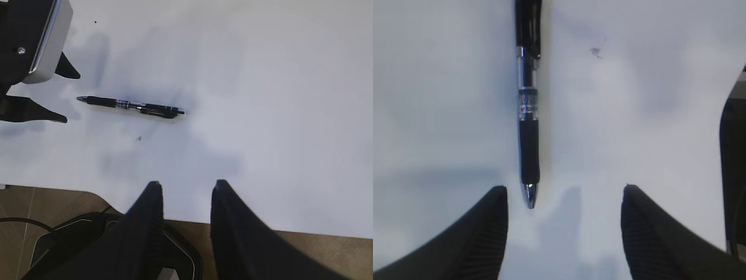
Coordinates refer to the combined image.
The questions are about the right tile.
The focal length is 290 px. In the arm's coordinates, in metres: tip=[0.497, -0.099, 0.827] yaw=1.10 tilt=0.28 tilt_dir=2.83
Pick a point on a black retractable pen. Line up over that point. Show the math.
Black retractable pen: pixel (528, 117)
Where the gripper would land: (567, 175)
Offset right in the picture: about -0.022 m
Offset up in the picture: about 0.036 m
Picture right, in the arm's axes = (cos(yaw), sin(yaw)) = (cos(1.10), sin(1.10)) = (0.454, 0.891)
Picture up, in the arm's axes = (-sin(yaw), cos(yaw)) = (-0.891, 0.454)
Move = offset right * picture right + offset up * picture up = -0.022 * (0.454, 0.891) + 0.036 * (-0.891, 0.454) = (-0.042, -0.003) m
New position = tip + move = (0.497, -0.099) + (-0.042, -0.003) = (0.455, -0.102) m
Distance to move = sqrt((-0.042)^2 + (-0.003)^2) = 0.042 m
Lined up before moving (within 0.02 m)? 0.042 >= 0.02, so no
